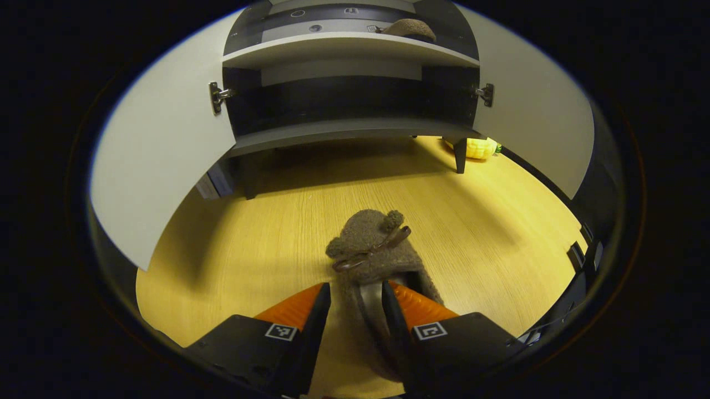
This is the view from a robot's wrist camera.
Give me the direct distance from point [216, 200] to point [459, 211].
[1] 517 millimeters [2] 261 millimeters
1
From the camera, how far is point [340, 220]?
[1] 432 millimeters [2] 276 millimeters
2
Can you tell me which is farther away, point [376, 170] or point [459, 211]?
[1] point [459, 211] [2] point [376, 170]
2
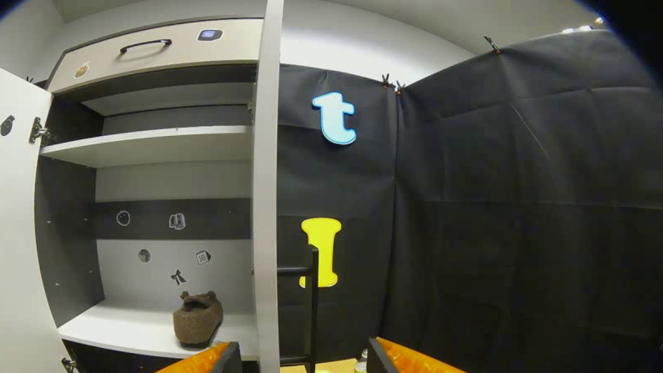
Give me the direct distance from point [384, 148] to point [284, 157].
[1] 493 millimeters [2] 726 millimeters
1
From the camera, how far is point [267, 219]?
[1] 92 millimeters [2] 169 millimeters
2
Can you tell me which is farther away, point [384, 148] or point [133, 273]?
[1] point [133, 273] [2] point [384, 148]
2
